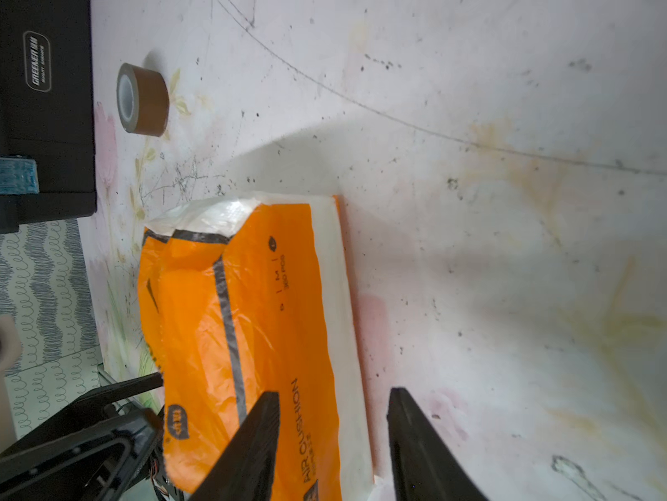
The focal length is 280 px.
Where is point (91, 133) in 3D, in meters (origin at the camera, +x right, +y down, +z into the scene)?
(-0.355, -0.161, 0.404)

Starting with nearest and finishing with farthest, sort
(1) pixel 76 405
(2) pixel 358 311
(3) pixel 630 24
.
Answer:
(3) pixel 630 24
(2) pixel 358 311
(1) pixel 76 405

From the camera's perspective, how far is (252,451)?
0.225ft

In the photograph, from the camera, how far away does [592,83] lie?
0.089 m

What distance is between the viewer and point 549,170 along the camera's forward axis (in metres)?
0.099

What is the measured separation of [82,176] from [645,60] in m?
0.582

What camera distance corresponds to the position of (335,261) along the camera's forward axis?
147 mm

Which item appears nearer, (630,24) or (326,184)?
(630,24)

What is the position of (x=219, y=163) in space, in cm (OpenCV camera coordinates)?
(-9.1, -6.5, 22.3)

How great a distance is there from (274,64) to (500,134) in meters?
0.137

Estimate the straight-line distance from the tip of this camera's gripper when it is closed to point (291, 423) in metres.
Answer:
0.029

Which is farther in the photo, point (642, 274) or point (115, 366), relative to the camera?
point (115, 366)

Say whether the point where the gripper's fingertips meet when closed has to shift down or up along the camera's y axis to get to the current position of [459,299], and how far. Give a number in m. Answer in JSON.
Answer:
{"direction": "up", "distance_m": 0.029}

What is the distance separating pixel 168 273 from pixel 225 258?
30 millimetres

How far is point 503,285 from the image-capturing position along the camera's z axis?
11.3cm

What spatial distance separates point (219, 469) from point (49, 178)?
20.20 inches

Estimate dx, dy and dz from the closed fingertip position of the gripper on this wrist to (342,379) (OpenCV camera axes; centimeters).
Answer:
(0.5, 1.3, 4.9)

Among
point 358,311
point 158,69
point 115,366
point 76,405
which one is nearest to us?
point 358,311

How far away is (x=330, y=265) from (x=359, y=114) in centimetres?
7.3

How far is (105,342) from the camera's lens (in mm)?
542

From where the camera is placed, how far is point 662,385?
9.0 centimetres

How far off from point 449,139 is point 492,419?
11.4 cm

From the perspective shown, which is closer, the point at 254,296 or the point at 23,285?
the point at 254,296

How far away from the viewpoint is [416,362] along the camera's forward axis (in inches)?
5.57

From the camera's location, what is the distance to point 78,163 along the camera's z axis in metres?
0.407

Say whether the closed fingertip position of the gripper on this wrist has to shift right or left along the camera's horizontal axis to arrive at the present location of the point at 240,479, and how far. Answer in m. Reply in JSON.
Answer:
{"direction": "left", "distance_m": 0.020}

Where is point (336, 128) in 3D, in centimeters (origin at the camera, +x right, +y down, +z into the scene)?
(0.1, -6.2, 15.1)
